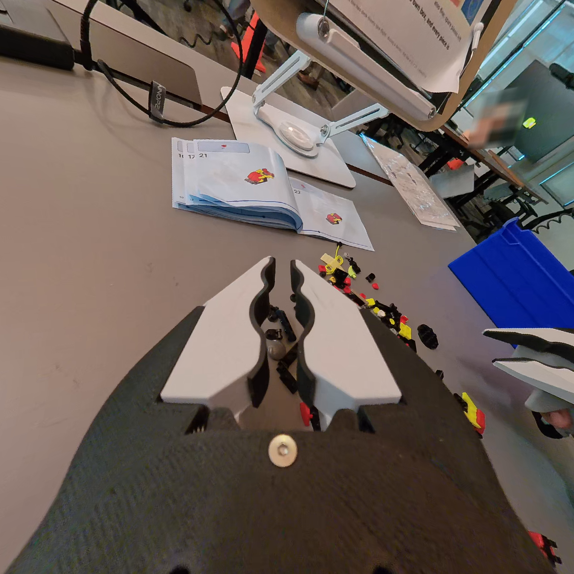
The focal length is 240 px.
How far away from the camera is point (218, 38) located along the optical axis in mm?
2309

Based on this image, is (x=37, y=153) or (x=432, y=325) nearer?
(x=37, y=153)

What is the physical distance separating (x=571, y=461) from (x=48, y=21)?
30.31 inches

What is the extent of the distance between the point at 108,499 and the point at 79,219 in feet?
0.610

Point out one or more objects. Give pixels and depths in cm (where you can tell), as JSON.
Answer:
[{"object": "clear plastic bag", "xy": [410, 186]}, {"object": "blue bin", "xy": [512, 279], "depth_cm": 38.8}, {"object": "black cable", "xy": [155, 102]}, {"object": "open instruction booklet", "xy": [248, 186], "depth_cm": 24.1}]

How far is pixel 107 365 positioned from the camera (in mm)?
134

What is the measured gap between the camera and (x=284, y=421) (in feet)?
0.546

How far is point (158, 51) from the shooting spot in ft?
1.077

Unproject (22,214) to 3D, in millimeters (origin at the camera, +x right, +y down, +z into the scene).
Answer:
(-165, -45, 150)

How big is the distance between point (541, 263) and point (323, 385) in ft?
2.229

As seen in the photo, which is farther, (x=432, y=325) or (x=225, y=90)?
(x=225, y=90)

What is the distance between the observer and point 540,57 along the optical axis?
4.407 m

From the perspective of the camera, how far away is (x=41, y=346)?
0.124 m

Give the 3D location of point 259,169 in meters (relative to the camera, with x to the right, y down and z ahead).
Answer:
(-0.030, -0.125, 0.257)

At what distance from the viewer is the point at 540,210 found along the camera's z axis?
4182 millimetres

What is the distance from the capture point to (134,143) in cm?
22.4

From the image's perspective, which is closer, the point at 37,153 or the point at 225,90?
the point at 37,153

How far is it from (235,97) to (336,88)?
14.398 feet
